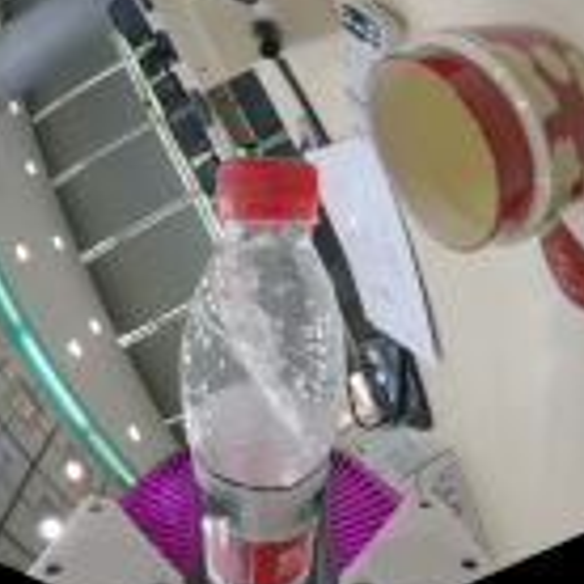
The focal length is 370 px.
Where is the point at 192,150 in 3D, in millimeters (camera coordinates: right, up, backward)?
(-1215, 1789, -4280)

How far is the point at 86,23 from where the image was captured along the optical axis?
264.6 centimetres

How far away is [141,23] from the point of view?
7.313 ft

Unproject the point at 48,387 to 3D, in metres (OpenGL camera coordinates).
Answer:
(-2.302, -0.903, -2.883)

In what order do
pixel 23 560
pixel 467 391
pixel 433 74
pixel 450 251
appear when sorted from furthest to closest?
pixel 23 560, pixel 467 391, pixel 450 251, pixel 433 74

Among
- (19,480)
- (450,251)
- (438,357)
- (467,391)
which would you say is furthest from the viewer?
(19,480)

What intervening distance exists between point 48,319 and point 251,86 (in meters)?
2.991

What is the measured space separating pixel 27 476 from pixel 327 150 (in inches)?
109.52

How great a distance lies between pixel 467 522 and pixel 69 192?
5.748 meters

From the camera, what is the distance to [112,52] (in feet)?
14.446

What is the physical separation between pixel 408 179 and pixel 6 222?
422.8cm

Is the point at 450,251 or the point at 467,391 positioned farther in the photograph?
the point at 467,391

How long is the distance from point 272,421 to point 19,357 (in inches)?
130.34

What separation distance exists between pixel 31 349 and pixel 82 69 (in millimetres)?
4489

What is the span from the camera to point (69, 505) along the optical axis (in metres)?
2.120

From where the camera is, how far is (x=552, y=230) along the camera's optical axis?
0.359 ft

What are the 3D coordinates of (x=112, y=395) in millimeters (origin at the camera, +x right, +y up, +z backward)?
(-2068, -1200, -3806)

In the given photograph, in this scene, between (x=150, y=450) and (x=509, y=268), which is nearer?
(x=509, y=268)

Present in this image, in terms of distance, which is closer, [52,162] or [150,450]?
[150,450]

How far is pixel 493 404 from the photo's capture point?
34.4cm

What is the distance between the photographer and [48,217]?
4.091m

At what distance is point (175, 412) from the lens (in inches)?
197.91

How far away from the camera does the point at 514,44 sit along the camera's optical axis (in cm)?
9.0
